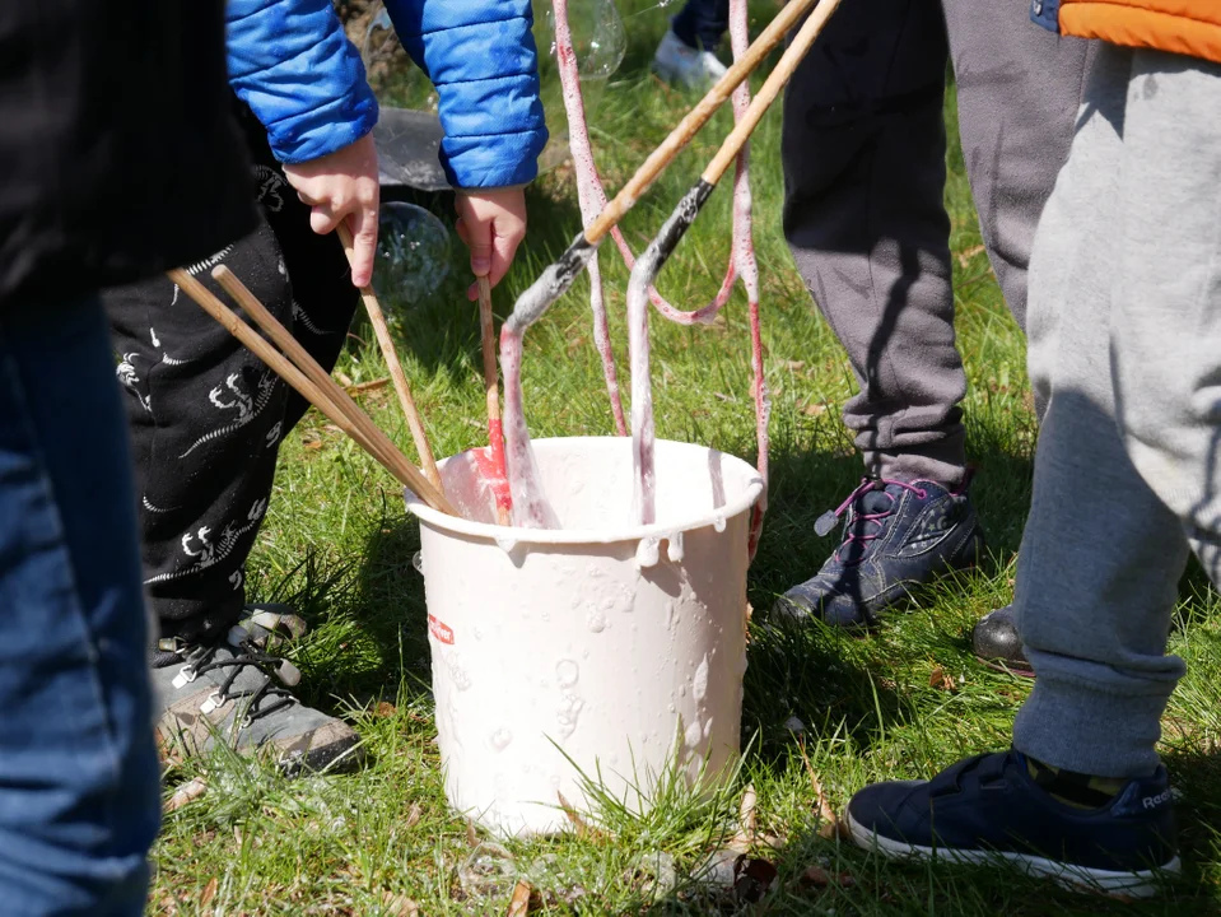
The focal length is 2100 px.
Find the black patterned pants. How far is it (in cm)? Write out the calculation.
Pixel: (219, 404)
Opposite edges: (166, 633), (261, 129)
Apparent span = √((261 - 166)² + (633 - 129)²) = 513 px
Actual span ≈ 39.3 cm
Distance = focal length × actual span / apparent span = 2100 × 39.3 / 513 = 160.9 cm
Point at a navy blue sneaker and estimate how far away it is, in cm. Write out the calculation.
Pixel: (1023, 825)
Opposite edges: (849, 805), (1175, 843)
Apparent span = √((1175 - 849)² + (843 - 805)²) = 328 px
Actual span ≈ 22.7 cm
Distance = focal length × actual span / apparent span = 2100 × 22.7 / 328 = 145.3 cm
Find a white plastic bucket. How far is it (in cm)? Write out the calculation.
Pixel: (586, 628)
Opposite edges: (483, 823), (685, 445)
Apparent span = √((685 - 483)² + (823 - 445)²) = 429 px
Actual span ≈ 30.3 cm
Distance = focal length × actual span / apparent span = 2100 × 30.3 / 429 = 148.3 cm
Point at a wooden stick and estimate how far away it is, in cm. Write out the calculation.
Pixel: (316, 392)
Opposite edges: (173, 270), (456, 515)
Apparent span = √((456 - 173)² + (515 - 270)²) = 374 px
Actual span ≈ 26.1 cm
Distance = focal length × actual span / apparent span = 2100 × 26.1 / 374 = 146.6 cm
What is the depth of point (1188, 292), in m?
1.21
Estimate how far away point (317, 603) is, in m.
1.86
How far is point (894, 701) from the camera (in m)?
1.68
